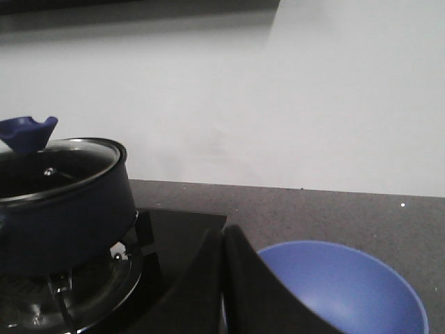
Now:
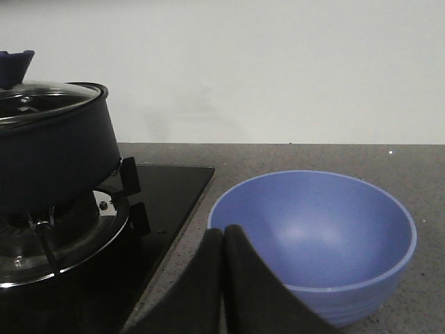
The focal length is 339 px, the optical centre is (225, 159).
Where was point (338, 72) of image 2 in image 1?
[351, 123]
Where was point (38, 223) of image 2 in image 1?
[58, 289]
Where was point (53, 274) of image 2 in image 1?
[69, 332]
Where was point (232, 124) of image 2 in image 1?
[244, 167]
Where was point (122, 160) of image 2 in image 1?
[138, 215]
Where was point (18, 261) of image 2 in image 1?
[36, 319]
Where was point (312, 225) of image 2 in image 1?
[324, 296]
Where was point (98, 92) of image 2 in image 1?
[117, 155]
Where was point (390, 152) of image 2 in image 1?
[402, 205]
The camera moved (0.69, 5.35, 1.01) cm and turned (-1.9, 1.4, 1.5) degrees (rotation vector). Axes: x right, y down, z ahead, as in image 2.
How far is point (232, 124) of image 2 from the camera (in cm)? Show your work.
Same point in image 1: (244, 167)
Lens distortion: small
Corrected for the turn = (244, 167) rotated by (1.9, -1.4, -1.5) degrees = (236, 155)
Disparity in y = 155 - 124 = 31 px
Pixels from centre = 155 - 159 = -4 px
Depth = (focal length · move down - pixels from centre · move ahead) / disparity = (339 · 5.35 - (-4) · 1.01) / 31 = (1813.65 - (-4.04)) / 31 = 1817.69 / 31 = 58.6 cm
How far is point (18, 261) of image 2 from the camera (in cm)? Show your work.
Same point in image 1: (36, 319)
Lens distortion: small
Corrected for the turn = (36, 319) rotated by (1.9, -1.4, -1.5) degrees = (32, 313)
Disparity in y = 313 - 261 = 52 px
Pixels from centre = 313 - 159 = 154 px
Depth = (focal length · move down - pixels from centre · move ahead) / disparity = (339 · 5.35 - 154 · 1.01) / 52 = (1813.65 - 155.54) / 52 = 1658.11 / 52 = 31.9 cm
